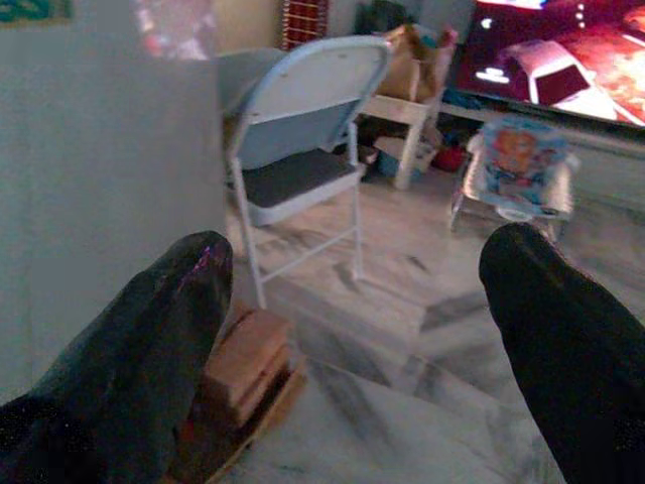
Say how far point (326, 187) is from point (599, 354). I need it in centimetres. 96.6 centimetres
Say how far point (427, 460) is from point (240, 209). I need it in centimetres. 67.3 centimetres
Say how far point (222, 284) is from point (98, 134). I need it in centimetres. 40.7 centimetres
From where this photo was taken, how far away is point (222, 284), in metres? 0.097 metres
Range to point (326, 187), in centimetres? 101.8 centimetres
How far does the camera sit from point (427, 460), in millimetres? 869 millimetres
